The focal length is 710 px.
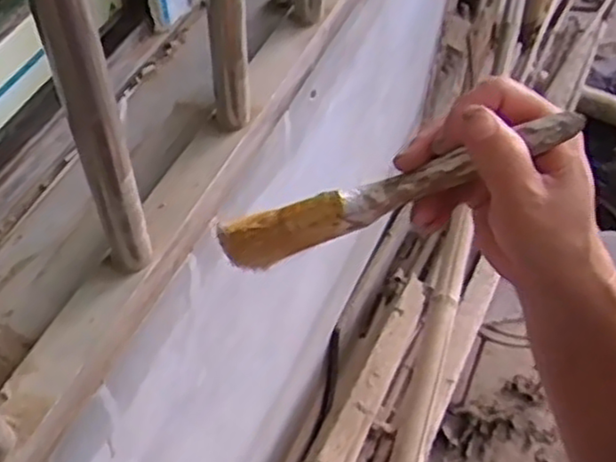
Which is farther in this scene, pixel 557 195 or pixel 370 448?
pixel 370 448

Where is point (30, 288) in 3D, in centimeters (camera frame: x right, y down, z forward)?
(-16.5, 3.4, 41.6)

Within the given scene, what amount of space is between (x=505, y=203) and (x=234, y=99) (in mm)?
193

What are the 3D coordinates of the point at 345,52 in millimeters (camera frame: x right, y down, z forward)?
(32, -153, 610)

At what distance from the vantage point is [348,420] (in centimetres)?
101.2

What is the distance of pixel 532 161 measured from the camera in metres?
0.318

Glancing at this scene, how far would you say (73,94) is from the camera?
0.944ft

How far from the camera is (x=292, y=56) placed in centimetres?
49.8

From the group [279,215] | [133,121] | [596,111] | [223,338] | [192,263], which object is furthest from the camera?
[596,111]

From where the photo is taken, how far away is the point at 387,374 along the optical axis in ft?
3.565

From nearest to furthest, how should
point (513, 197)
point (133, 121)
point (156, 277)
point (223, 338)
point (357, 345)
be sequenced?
1. point (513, 197)
2. point (156, 277)
3. point (133, 121)
4. point (223, 338)
5. point (357, 345)

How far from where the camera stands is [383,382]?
3.536 ft

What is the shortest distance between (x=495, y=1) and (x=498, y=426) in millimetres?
958

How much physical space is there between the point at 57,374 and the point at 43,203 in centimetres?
13.6

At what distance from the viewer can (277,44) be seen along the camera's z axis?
52.0 cm

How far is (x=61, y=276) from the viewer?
41.8 cm

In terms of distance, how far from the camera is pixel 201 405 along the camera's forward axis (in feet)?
1.952

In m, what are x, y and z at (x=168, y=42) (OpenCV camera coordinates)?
(-0.107, -0.145, 0.539)

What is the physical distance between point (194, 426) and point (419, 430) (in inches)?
11.92

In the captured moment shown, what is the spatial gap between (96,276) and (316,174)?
29.0 cm

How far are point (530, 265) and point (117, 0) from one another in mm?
359

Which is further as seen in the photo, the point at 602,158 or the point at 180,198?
the point at 602,158
